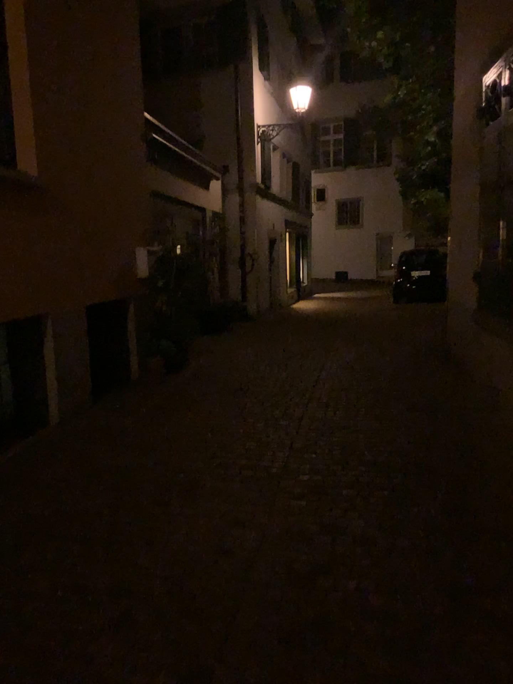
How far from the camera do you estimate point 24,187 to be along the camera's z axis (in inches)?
171

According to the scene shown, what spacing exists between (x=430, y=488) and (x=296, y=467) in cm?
90

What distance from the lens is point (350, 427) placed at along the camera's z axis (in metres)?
4.77

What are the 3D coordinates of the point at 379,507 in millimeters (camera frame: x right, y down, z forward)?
(715, 998, 3273)

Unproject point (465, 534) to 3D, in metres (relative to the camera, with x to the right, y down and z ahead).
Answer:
(1.08, 1.03, 2.92)

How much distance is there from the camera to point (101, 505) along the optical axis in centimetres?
335

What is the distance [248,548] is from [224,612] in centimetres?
51

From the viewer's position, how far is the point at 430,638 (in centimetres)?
216

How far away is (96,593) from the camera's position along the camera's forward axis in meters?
2.51

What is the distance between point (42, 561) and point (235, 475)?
4.51ft

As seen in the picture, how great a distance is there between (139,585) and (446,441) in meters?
2.67

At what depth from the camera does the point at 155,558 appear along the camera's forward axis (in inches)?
109

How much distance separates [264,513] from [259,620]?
935 mm

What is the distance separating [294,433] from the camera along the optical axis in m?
4.68

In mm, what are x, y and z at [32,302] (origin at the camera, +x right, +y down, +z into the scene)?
(-1772, -258, 4504)

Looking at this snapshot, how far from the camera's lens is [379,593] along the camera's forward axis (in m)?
2.47

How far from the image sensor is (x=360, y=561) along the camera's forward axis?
2.73 metres
